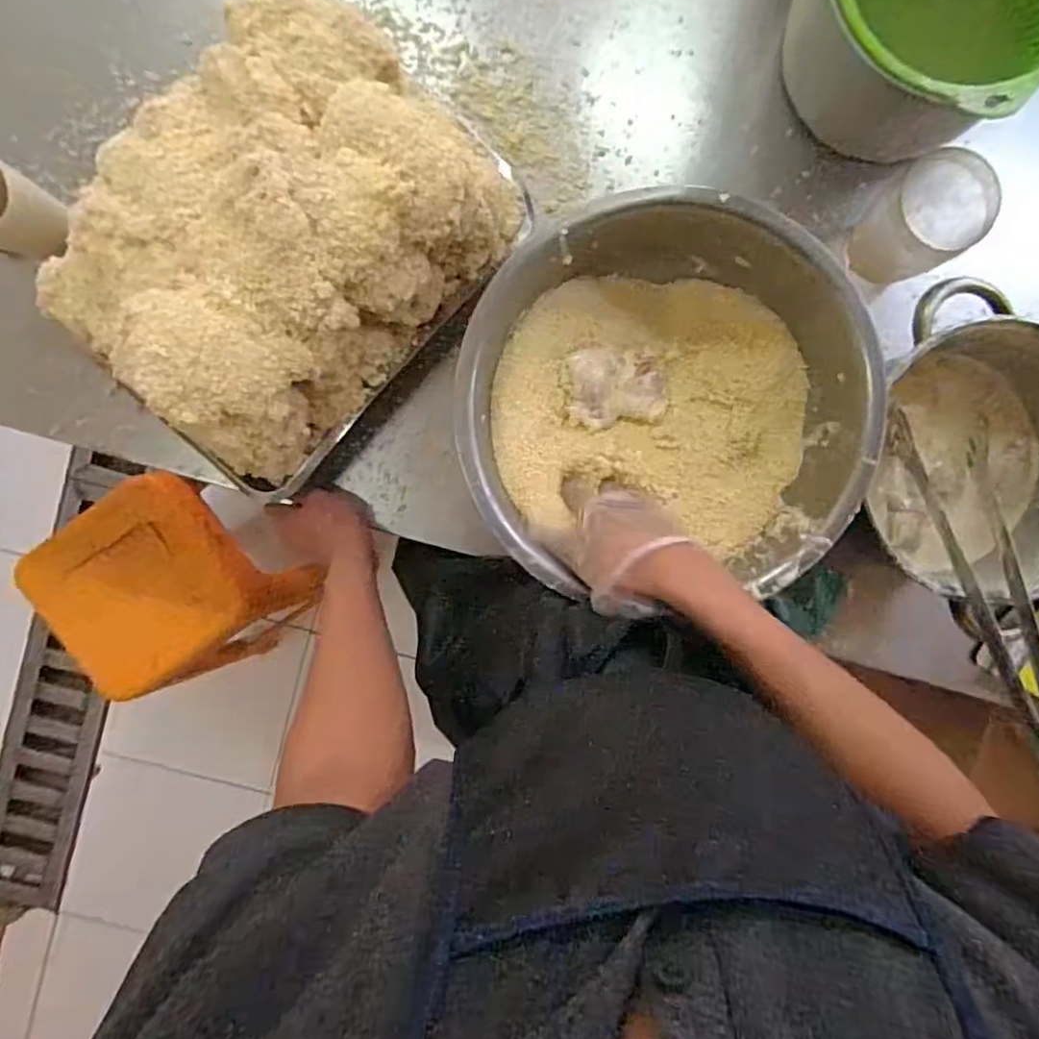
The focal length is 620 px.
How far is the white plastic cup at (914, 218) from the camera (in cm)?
56.1
